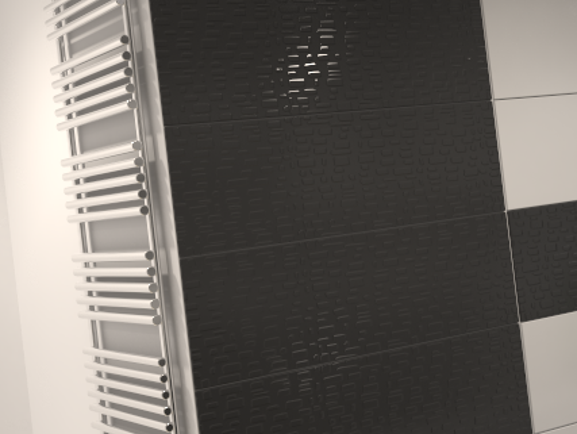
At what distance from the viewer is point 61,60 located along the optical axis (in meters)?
2.96

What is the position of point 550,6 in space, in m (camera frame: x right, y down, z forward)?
(0.68, -0.55, 3.08)

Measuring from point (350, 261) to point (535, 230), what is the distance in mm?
560

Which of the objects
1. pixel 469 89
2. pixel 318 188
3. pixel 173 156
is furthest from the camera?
pixel 469 89

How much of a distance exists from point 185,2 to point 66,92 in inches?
18.3

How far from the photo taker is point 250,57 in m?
2.64

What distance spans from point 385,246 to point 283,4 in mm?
608

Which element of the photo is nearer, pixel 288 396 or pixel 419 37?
pixel 288 396

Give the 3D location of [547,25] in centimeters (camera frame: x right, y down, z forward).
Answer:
(67, -50, 307)

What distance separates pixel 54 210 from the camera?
3207mm

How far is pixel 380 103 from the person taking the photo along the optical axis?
2803 millimetres

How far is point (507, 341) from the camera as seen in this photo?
296 centimetres

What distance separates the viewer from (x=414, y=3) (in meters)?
2.86

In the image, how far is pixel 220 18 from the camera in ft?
8.56

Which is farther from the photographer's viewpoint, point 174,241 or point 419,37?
point 419,37

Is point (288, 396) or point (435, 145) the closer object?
point (288, 396)

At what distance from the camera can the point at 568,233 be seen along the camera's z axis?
3.07 metres

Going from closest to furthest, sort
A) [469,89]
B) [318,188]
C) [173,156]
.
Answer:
[173,156]
[318,188]
[469,89]

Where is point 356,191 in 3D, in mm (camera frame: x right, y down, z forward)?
(157, -60, 2761)

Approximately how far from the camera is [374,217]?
2.78 metres

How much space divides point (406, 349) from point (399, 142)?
19.1 inches

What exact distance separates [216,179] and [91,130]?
1.54ft

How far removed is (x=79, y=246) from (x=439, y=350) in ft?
3.11
